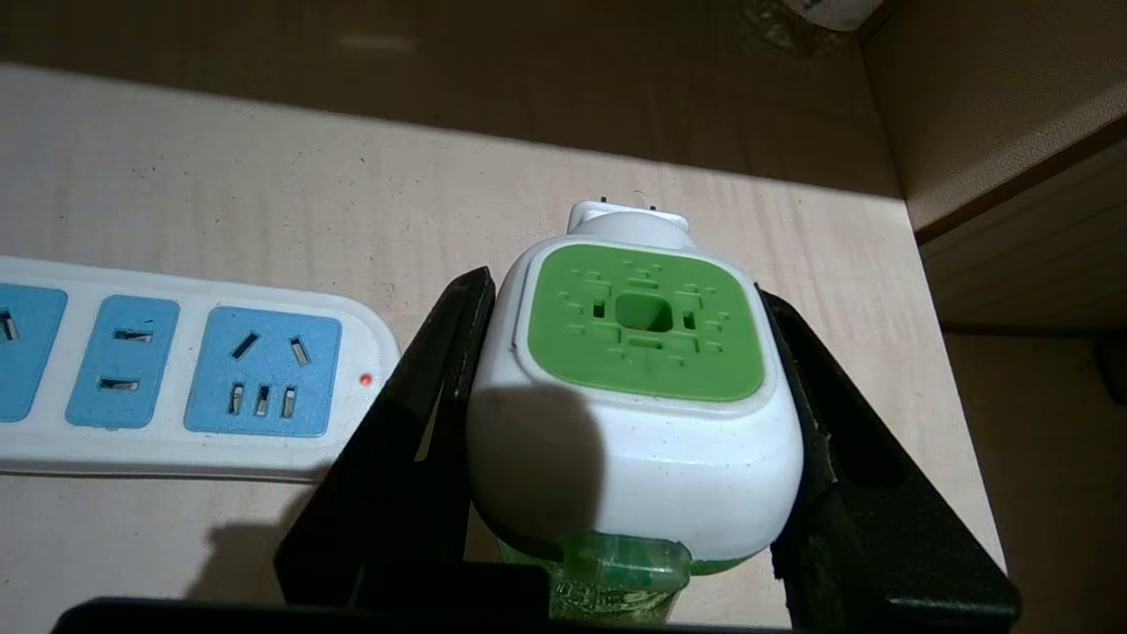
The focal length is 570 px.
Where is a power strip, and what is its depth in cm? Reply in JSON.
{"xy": [175, 379], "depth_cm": 15.2}
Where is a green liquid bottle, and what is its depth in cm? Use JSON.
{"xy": [607, 577], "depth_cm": 7.2}
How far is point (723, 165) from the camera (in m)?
0.273
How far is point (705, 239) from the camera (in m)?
0.255
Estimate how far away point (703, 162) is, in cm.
27.0
